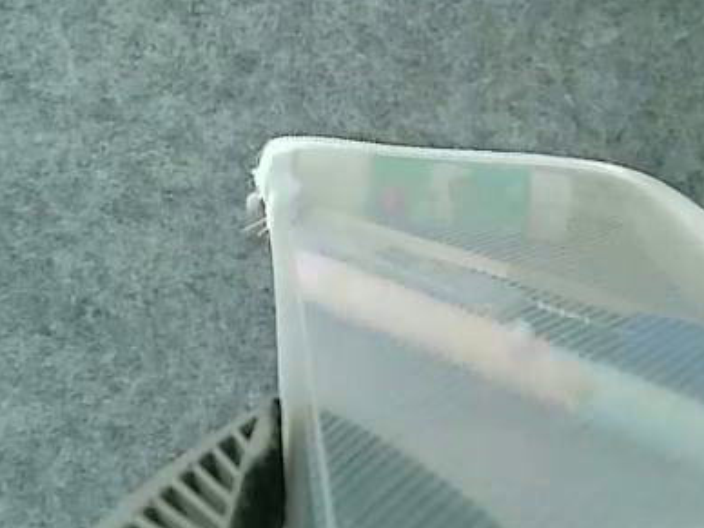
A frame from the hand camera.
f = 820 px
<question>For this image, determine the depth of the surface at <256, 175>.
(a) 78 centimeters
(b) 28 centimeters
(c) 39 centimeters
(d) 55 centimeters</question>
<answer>b</answer>
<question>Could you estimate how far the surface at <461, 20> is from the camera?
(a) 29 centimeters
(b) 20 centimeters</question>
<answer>a</answer>
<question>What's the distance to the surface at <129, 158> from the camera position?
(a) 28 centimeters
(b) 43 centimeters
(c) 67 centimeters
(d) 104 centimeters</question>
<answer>a</answer>
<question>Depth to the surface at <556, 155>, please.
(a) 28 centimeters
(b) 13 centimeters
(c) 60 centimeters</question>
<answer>a</answer>
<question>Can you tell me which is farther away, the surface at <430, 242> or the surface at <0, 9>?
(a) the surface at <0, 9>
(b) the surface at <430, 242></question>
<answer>a</answer>
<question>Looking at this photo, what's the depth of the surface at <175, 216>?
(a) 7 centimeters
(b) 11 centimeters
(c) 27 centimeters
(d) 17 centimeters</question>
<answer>c</answer>
